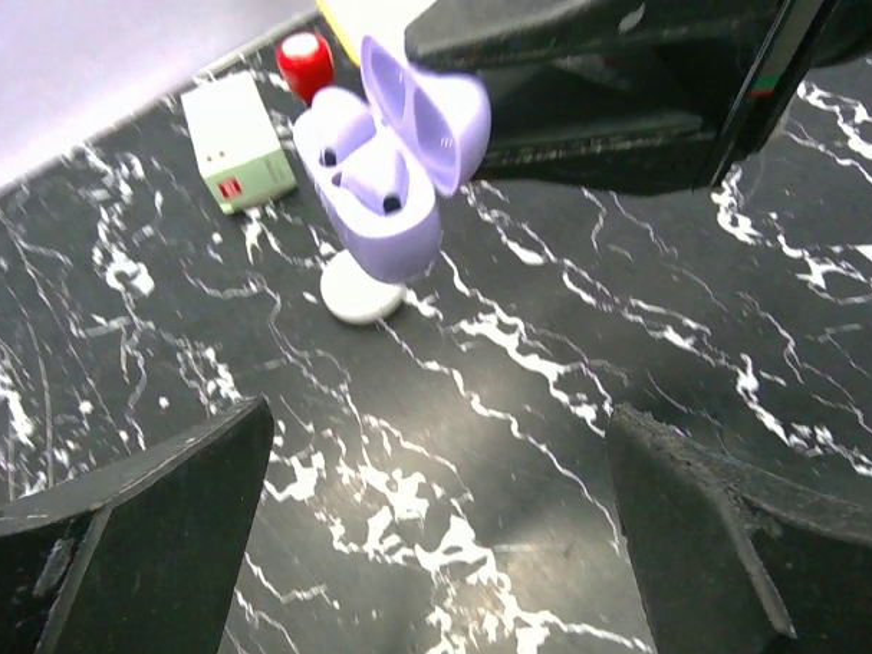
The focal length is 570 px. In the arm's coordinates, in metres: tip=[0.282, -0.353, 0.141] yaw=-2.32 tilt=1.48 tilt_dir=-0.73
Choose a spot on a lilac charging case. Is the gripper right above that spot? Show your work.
Lilac charging case: at (381, 157)
Going straight down, the gripper lands at: (472, 550)
Offset right in the image ~ -0.003 m
Offset up in the image ~ 0.027 m
Image right, in the arm's axes = (cos(yaw), sin(yaw)) = (cos(-2.32), sin(-2.32)) = (-0.681, -0.732)
Image up, in the arm's axes = (-sin(yaw), cos(yaw)) = (0.732, -0.681)
Move = offset right * image right + offset up * image up = -0.003 * (-0.681, -0.732) + 0.027 * (0.732, -0.681) = (0.022, -0.016) m
Target = tip + move = (0.282, -0.353) + (0.022, -0.016) = (0.304, -0.369) m
Distance to move = sqrt(0.022**2 + (-0.016)**2) = 0.027 m
Lined up (within 0.02 m)? 0.027 >= 0.02, so no
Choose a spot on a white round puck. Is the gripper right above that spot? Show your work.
White round puck: at (358, 301)
Going straight down, the gripper lands at: (472, 550)
Offset right in the image ~ -0.060 m
Offset up in the image ~ 0.132 m
Image right, in the arm's axes = (cos(yaw), sin(yaw)) = (cos(-2.32), sin(-2.32)) = (-0.681, -0.732)
Image up, in the arm's axes = (-sin(yaw), cos(yaw)) = (0.732, -0.681)
Move = offset right * image right + offset up * image up = -0.060 * (-0.681, -0.732) + 0.132 * (0.732, -0.681) = (0.137, -0.046) m
Target = tip + move = (0.282, -0.353) + (0.137, -0.046) = (0.419, -0.399) m
Distance to move = sqrt(0.137**2 + (-0.046)**2) = 0.145 m
Lined up (within 0.02 m)? 0.145 >= 0.02, so no
